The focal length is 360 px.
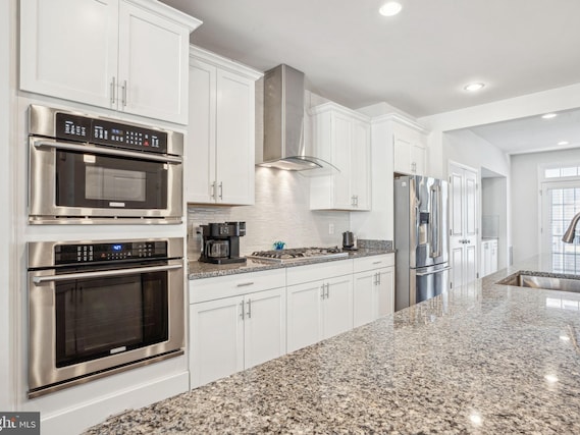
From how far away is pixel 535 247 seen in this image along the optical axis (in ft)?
23.8

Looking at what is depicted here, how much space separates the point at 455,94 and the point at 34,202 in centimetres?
398

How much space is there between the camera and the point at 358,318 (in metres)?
3.34

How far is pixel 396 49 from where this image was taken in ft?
9.59

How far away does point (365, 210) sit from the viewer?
13.3 feet

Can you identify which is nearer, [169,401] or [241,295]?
[169,401]

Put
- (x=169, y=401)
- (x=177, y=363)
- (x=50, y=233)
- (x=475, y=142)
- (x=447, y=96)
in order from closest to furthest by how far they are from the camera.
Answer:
(x=169, y=401), (x=50, y=233), (x=177, y=363), (x=447, y=96), (x=475, y=142)

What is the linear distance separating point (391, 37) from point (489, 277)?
1.91 metres

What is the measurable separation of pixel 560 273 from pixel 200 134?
2.41m

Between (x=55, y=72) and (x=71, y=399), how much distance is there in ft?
5.06

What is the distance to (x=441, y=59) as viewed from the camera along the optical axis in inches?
122

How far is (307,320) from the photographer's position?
2.85 m

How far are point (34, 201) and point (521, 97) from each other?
4.61 meters

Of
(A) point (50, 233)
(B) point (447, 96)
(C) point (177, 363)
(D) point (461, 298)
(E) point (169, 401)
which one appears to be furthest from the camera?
(B) point (447, 96)

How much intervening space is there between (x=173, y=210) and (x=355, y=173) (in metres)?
2.34

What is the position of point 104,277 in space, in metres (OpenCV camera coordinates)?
(-0.92, 0.30, 1.80)

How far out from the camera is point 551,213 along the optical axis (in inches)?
276

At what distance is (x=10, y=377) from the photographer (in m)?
1.56

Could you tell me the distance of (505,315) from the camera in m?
1.15

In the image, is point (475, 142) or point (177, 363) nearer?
point (177, 363)

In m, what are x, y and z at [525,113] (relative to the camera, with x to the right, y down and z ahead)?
(2.64, -1.17, 3.97)

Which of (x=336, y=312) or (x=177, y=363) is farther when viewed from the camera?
(x=336, y=312)

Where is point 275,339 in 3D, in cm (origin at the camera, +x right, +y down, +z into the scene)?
(-10, 89, 259)
